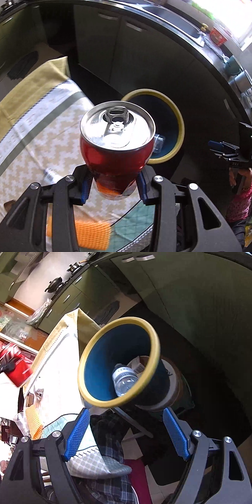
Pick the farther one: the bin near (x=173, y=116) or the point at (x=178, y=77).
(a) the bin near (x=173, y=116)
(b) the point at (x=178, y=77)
(b) the point at (x=178, y=77)
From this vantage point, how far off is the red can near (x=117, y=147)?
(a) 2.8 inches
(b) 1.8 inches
(a) 2.8 inches
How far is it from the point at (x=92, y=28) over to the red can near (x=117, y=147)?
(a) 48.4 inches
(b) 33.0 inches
(b) 33.0 inches
